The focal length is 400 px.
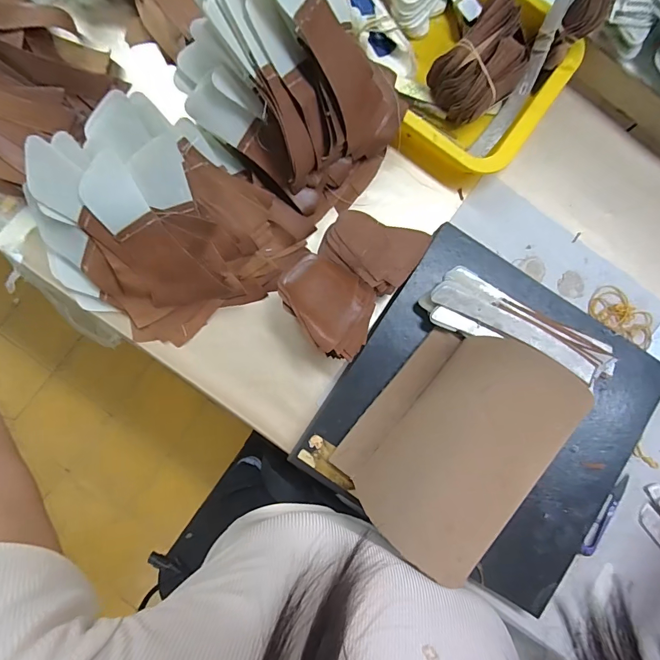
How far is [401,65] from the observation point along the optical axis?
454 mm

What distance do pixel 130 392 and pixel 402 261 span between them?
3.305 ft

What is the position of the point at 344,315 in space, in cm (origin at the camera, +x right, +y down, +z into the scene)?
(1.5, -1.2, 37.5)

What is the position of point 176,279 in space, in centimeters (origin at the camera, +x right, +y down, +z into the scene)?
(-15.2, -4.8, 41.2)

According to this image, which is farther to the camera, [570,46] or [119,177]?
[570,46]

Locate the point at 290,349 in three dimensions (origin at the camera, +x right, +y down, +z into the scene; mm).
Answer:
(-42, 23, 437)

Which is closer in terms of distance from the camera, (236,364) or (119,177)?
(119,177)

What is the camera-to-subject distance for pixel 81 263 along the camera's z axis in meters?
0.416

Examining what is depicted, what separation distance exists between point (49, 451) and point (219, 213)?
3.866 ft

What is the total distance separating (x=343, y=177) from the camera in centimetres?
45.0

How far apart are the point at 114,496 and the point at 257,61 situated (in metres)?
1.289

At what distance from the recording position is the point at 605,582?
395mm

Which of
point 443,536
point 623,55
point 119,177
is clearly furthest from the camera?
point 623,55

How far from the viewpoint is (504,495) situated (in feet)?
0.903

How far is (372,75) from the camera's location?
40.8cm

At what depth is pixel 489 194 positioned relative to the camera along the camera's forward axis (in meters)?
0.450

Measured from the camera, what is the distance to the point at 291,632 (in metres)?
0.184

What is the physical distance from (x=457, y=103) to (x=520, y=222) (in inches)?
5.58

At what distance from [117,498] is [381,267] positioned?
4.081 ft

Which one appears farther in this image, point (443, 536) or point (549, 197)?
point (549, 197)

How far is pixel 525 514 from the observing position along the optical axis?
388 mm

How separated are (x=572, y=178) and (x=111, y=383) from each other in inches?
46.08

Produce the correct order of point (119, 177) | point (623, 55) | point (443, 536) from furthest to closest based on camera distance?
point (623, 55) → point (119, 177) → point (443, 536)
